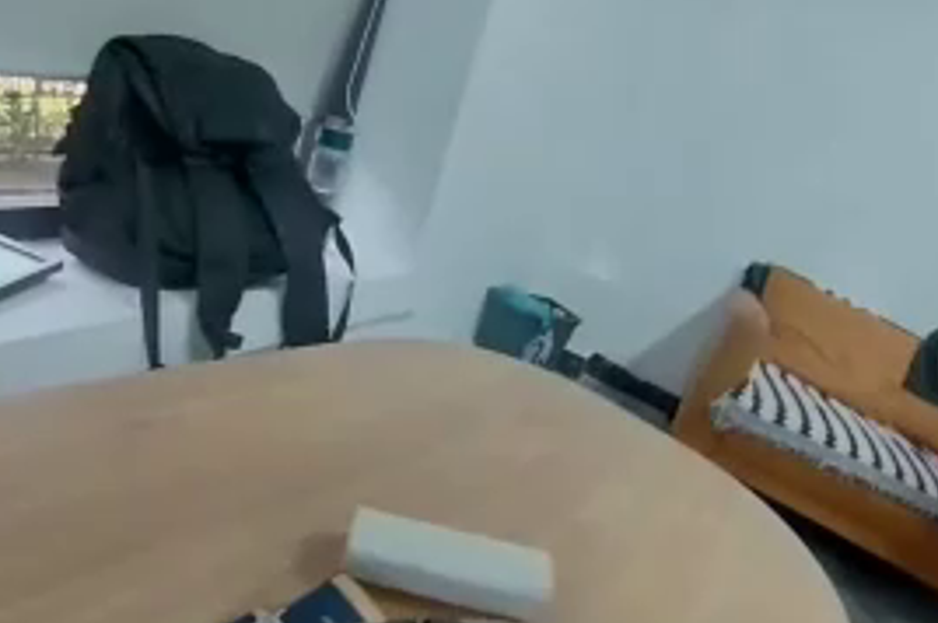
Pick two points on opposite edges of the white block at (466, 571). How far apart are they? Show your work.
True span ≈ 9.8 cm
Opposite edges: (348, 544), (552, 592)
Span in the image = √((552 - 348)² + (592 - 544)²) = 210 px
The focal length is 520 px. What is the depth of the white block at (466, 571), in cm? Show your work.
Distance from the camera = focal length × true span / span in the image = 520 × 9.8 / 210 = 24.3 cm
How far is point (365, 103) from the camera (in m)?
1.023
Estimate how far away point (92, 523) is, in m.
0.229
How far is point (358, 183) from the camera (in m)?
1.077
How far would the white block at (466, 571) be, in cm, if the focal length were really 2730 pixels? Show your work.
Distance from the camera = focal length × true span / span in the image = 2730 × 9.8 / 210 = 127.4 cm
